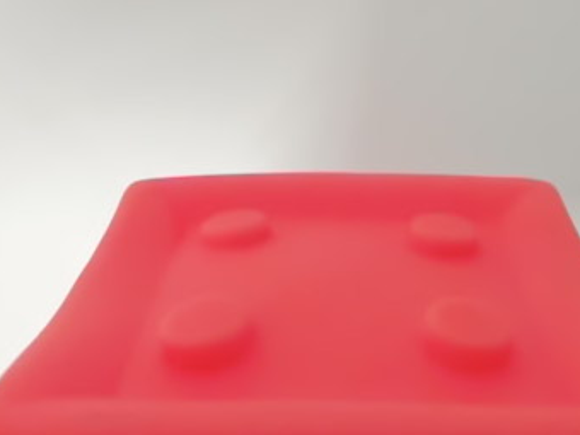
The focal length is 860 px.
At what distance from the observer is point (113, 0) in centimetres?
16.2

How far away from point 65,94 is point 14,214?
1.07 inches

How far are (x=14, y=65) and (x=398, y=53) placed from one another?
2.85 inches

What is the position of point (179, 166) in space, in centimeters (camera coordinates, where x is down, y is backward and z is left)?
(-1.0, -17.1, 2.1)

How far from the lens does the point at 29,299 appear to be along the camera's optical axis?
0.602ft

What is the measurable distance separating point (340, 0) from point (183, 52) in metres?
0.031

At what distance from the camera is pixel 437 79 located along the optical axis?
16.2cm

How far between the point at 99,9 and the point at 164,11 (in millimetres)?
12

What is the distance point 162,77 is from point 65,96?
0.062 ft

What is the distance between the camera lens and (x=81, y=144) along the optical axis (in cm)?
17.1

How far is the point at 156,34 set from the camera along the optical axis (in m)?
0.163

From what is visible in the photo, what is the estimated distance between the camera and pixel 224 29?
0.162 m

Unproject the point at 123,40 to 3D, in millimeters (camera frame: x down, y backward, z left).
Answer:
(-33, -164, 31)

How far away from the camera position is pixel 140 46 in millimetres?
164

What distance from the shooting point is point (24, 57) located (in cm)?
16.6

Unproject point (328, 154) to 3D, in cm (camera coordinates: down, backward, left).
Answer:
(-1.2, -16.8, -0.7)

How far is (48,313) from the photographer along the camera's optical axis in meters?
0.184

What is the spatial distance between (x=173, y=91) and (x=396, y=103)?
4.3cm
